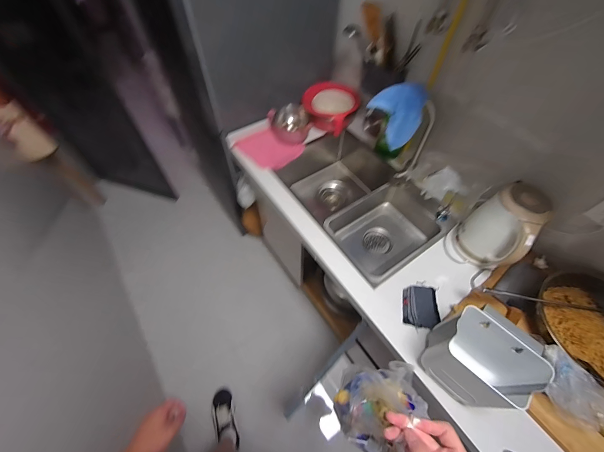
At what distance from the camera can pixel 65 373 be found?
1176 millimetres

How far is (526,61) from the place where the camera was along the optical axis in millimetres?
963

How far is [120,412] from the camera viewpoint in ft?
3.985

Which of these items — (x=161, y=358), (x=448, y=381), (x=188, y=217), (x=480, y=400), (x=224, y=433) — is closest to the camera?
(x=480, y=400)

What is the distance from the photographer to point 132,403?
124.3 centimetres

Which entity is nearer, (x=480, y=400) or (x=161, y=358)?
(x=480, y=400)

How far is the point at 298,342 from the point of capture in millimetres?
1451

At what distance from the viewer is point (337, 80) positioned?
1.357 m

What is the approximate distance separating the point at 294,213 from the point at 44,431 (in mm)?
1307

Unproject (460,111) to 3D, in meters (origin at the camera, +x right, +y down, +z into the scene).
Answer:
(0.577, -0.420, 0.996)

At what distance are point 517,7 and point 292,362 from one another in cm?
155.2

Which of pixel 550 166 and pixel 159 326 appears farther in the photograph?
pixel 159 326

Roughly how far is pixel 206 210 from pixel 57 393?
141.0 cm

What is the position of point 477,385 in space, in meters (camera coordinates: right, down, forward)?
(0.398, 0.362, 0.618)

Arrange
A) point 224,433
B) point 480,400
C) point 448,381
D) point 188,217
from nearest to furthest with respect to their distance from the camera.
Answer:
point 480,400 → point 448,381 → point 224,433 → point 188,217

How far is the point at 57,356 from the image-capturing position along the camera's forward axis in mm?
1183

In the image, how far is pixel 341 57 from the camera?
1.280m

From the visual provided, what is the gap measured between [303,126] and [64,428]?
1593mm

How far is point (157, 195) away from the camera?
2223mm

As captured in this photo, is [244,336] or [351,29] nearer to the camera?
[351,29]

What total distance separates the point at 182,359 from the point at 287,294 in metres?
0.627

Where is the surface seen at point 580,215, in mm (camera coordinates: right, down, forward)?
(816, -30, 800)

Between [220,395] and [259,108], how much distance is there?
4.842 feet
